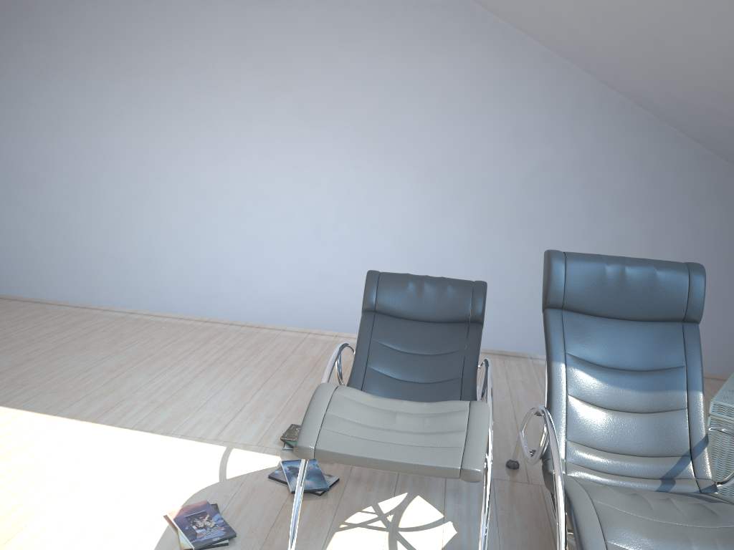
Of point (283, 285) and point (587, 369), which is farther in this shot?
point (283, 285)

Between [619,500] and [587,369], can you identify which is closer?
[619,500]

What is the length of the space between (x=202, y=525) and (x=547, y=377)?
1669mm

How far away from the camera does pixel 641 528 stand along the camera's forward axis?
2.06 metres

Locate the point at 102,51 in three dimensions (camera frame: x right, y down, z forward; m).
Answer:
(-2.36, -2.00, 5.67)

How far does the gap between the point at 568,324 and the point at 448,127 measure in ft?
9.05

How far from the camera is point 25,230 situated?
6.09 m

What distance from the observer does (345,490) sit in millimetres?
3161

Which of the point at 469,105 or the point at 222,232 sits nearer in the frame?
the point at 469,105

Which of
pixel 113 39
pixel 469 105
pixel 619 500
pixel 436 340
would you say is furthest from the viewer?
pixel 113 39

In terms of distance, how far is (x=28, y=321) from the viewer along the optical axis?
18.3 ft

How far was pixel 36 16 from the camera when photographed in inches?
225

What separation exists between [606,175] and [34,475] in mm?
4544

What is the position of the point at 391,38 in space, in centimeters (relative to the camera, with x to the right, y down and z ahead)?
(20, -197, 529)

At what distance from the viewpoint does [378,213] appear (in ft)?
18.3

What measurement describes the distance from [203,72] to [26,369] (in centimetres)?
285

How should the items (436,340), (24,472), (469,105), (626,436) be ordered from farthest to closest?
(469,105) > (436,340) > (24,472) > (626,436)

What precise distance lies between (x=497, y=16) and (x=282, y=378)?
3.33m

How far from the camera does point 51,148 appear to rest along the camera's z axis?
591 centimetres

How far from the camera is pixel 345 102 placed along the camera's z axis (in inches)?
214

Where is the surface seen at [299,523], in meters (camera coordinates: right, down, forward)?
(-0.30, 1.12, 2.85)

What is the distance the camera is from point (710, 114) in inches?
165

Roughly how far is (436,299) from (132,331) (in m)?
3.02
